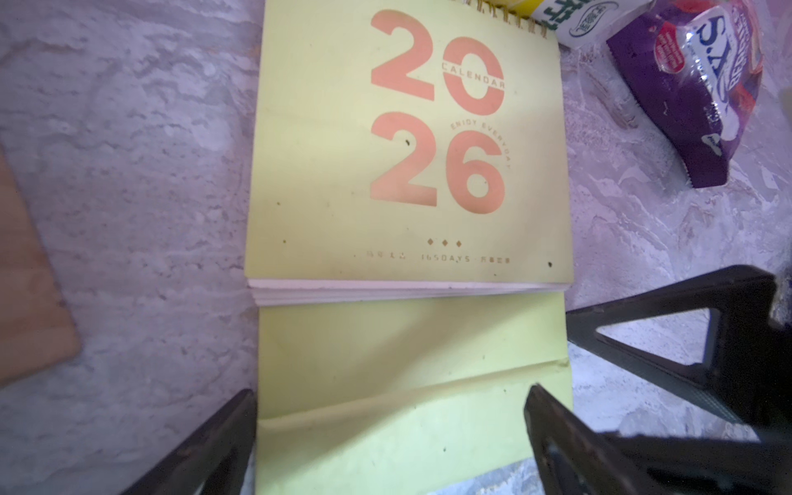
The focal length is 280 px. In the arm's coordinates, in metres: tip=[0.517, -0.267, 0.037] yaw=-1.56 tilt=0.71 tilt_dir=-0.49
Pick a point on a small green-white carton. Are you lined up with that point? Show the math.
Small green-white carton: at (578, 20)
Going straight down, the gripper lands at: (379, 386)
Gap right in the image ≈ 0.114 m
Gap up in the image ≈ 0.177 m
Image right, in the arm's axes = (cos(yaw), sin(yaw)) = (cos(-1.56), sin(-1.56)) = (0.011, -1.000)
Image up, in the arm's axes = (-sin(yaw), cos(yaw)) = (1.000, 0.011)
Move = gap right * image right + gap up * image up = 0.114 * (0.011, -1.000) + 0.177 * (1.000, 0.011) = (0.178, -0.112) m
New position = tip + move = (0.517, -0.267) + (0.178, -0.112) = (0.695, -0.379) m
Distance to move = sqrt(0.178^2 + (-0.112)^2) = 0.210 m
Lined up (within 0.02 m)? 0.210 >= 0.02, so no
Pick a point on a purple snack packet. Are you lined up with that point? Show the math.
Purple snack packet: at (693, 86)
Going straight down, the gripper lands at: (379, 386)
Gap right in the image ≈ 0.211 m
Gap up in the image ≈ 0.158 m
Image right, in the arm's axes = (cos(yaw), sin(yaw)) = (cos(-1.56), sin(-1.56)) = (0.011, -1.000)
Image up, in the arm's axes = (-sin(yaw), cos(yaw)) = (1.000, 0.011)
Move = gap right * image right + gap up * image up = 0.211 * (0.011, -1.000) + 0.158 * (1.000, 0.011) = (0.160, -0.209) m
New position = tip + move = (0.517, -0.267) + (0.160, -0.209) = (0.677, -0.476) m
Distance to move = sqrt(0.160^2 + (-0.209)^2) = 0.263 m
Lined up (within 0.02 m)? 0.263 >= 0.02, so no
